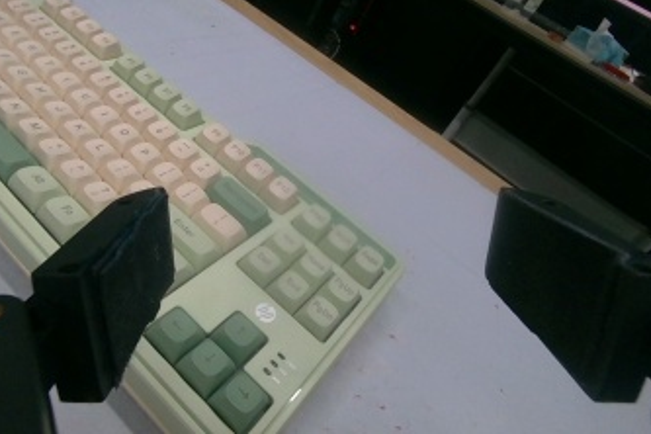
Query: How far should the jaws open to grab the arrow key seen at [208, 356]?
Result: Probably around 0.7 inches.
